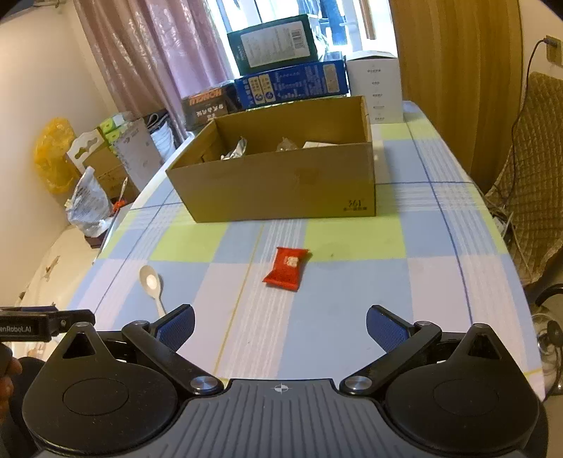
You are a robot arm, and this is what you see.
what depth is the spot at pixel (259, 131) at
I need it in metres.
0.544 m from the camera.
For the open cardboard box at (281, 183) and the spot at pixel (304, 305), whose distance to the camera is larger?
The open cardboard box at (281, 183) is the more distant one.
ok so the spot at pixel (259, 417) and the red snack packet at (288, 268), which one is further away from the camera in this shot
The red snack packet at (288, 268), it's more distant.
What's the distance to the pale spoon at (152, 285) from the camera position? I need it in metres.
That's 0.397 m.
